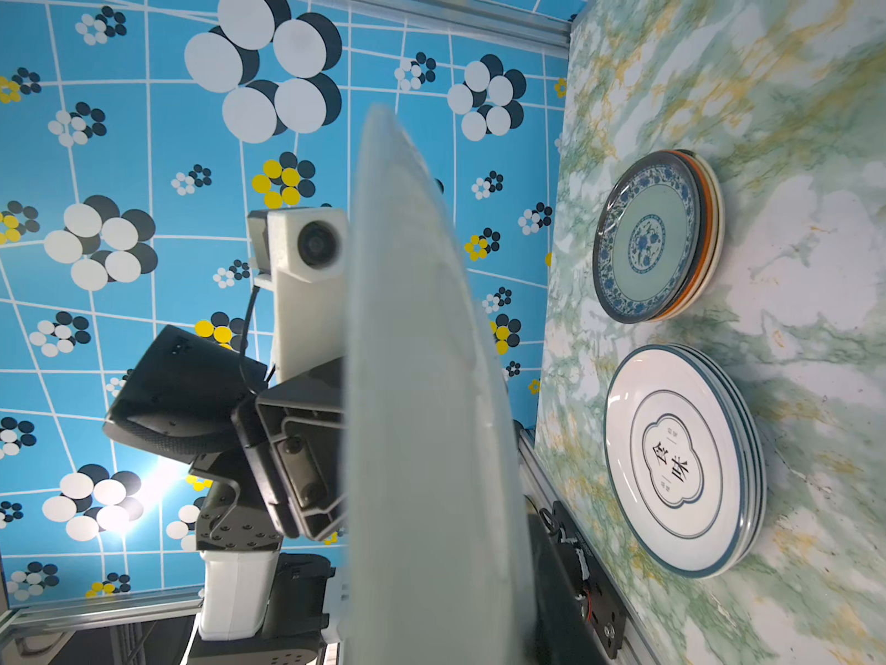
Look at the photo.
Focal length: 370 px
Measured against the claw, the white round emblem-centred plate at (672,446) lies right.
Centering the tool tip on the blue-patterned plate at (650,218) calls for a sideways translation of 15.0 centimetres right.
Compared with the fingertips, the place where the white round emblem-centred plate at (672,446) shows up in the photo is higher.
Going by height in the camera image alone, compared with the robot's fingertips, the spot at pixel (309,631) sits lower.
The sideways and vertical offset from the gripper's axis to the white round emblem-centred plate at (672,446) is 17.2 centimetres right and 16.1 centimetres down.
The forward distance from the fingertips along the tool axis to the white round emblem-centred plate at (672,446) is 20.3 centimetres.
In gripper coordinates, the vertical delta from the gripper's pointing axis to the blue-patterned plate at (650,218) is 1.7 centimetres up.
